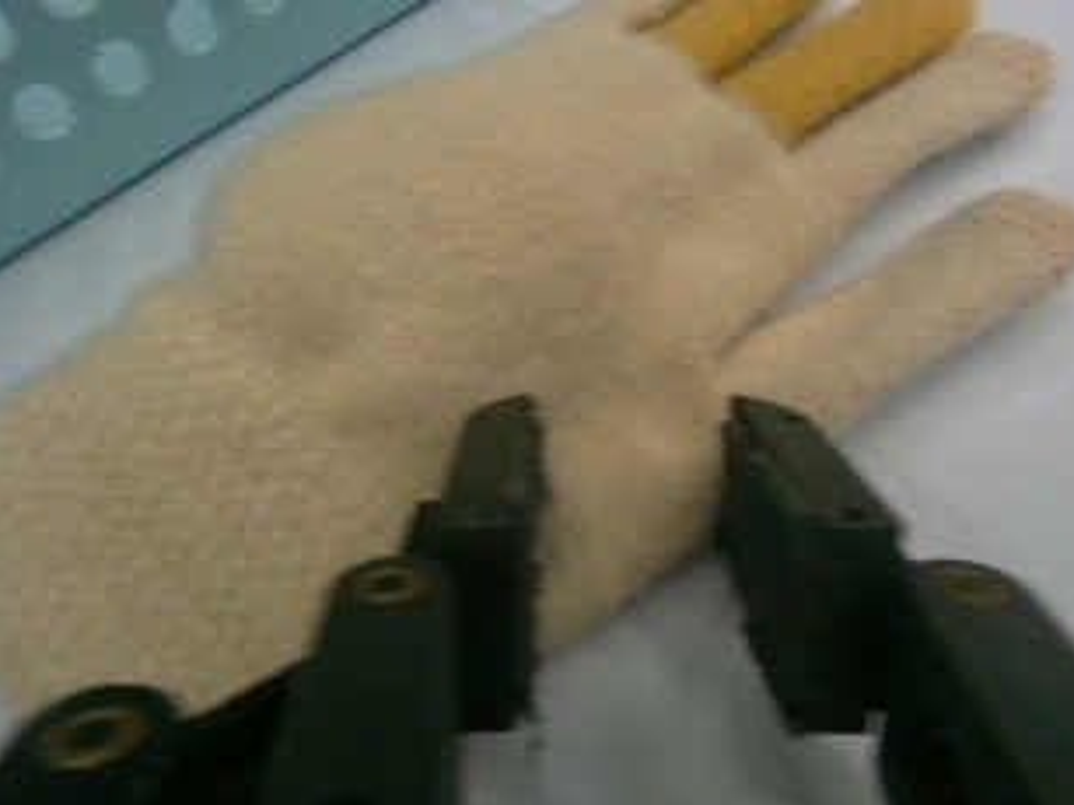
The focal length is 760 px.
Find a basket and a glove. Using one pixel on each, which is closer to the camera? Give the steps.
Basket: pixel (36, 141), depth ~ 13.2 cm
Glove: pixel (404, 299), depth ~ 9.9 cm
Compare the depths: 9.9 < 13.2
Answer: glove
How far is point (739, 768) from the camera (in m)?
0.097
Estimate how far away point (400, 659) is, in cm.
5.7
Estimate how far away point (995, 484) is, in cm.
11.2
